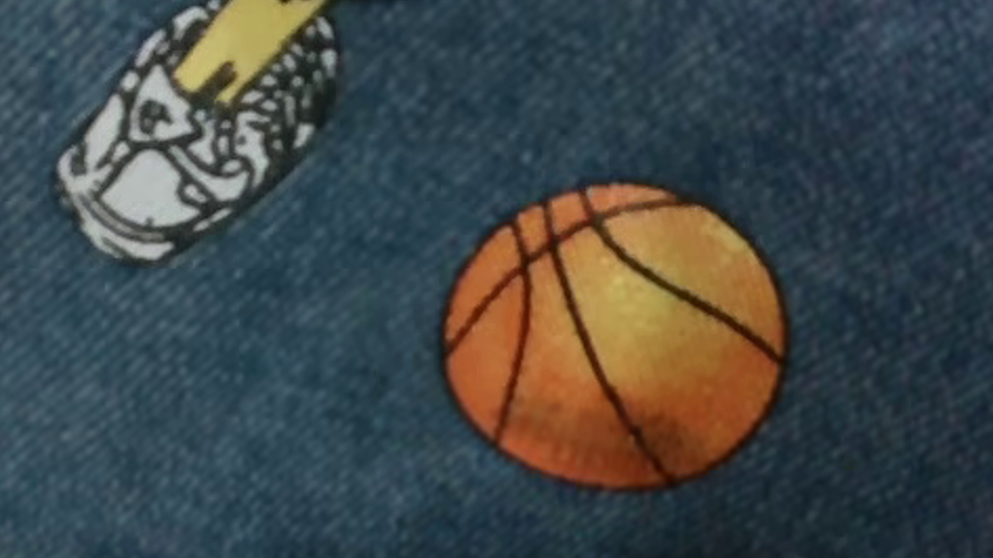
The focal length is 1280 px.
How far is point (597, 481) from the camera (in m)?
0.114
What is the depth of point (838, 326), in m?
0.108
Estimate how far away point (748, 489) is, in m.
0.114
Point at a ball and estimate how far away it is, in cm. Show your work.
Pixel: (614, 322)
Edge pixels: (444, 336), (786, 336)
Span in the image = 786 − 444 = 342 px
Actual span ≈ 2.9 cm
Depth = focal length × actual span ÷ span in the image = 1280 × 2.9 ÷ 342 = 10.9 cm
